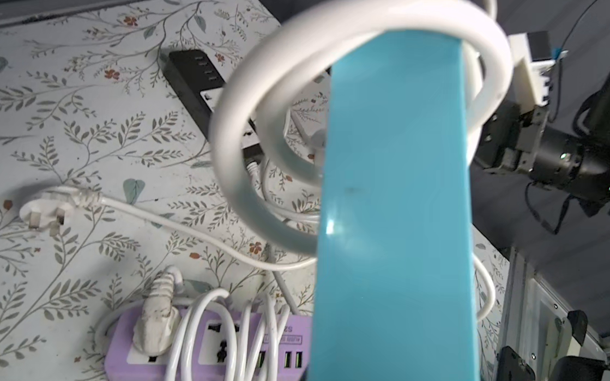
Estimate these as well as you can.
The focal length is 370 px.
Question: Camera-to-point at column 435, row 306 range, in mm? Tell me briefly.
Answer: Somewhere near 67 mm.

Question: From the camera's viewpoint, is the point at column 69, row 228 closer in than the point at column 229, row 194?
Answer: No.

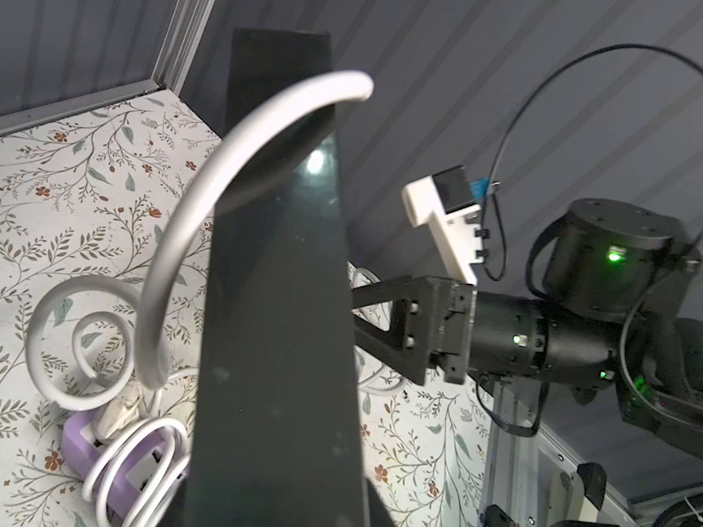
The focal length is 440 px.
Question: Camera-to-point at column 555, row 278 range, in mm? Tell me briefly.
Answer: Somewhere near 328 mm.

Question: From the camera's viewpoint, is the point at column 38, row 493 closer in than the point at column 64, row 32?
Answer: Yes.

